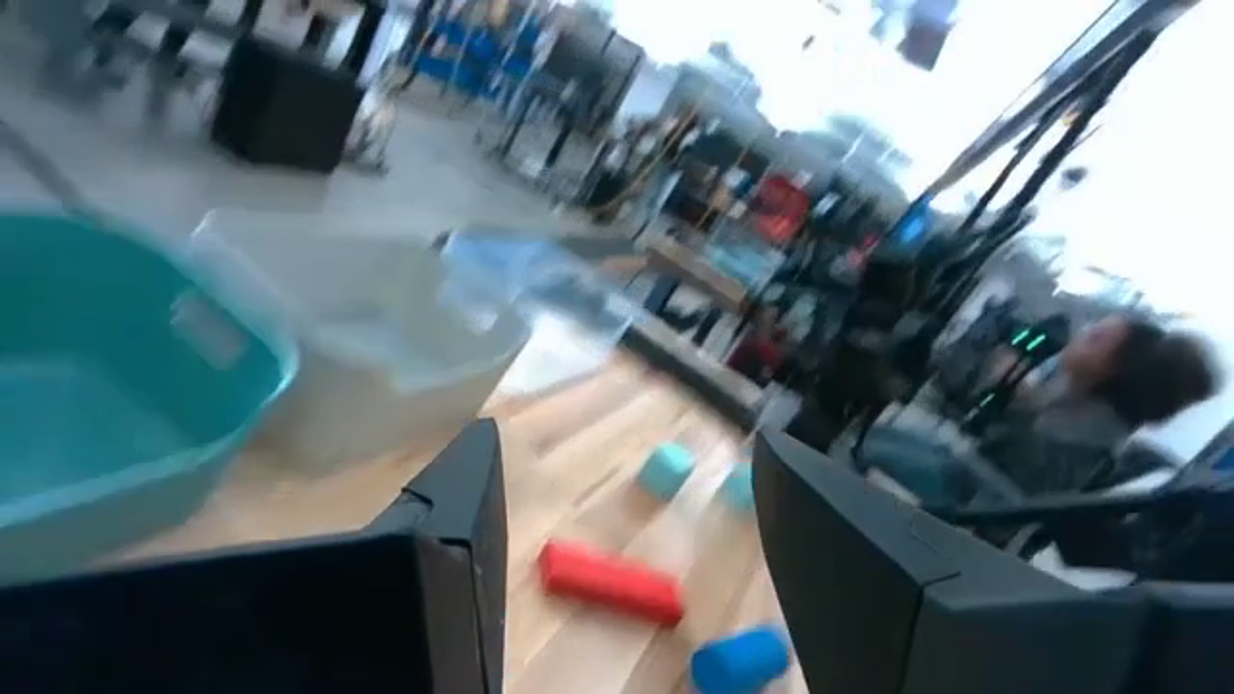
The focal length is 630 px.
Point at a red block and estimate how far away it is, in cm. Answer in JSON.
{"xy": [602, 579], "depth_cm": 35.5}
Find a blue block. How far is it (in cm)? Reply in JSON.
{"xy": [670, 461], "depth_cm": 50.1}
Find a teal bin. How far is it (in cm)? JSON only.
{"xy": [143, 376], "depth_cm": 29.6}
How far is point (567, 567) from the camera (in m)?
0.349
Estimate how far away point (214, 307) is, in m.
0.283
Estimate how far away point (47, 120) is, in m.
2.245
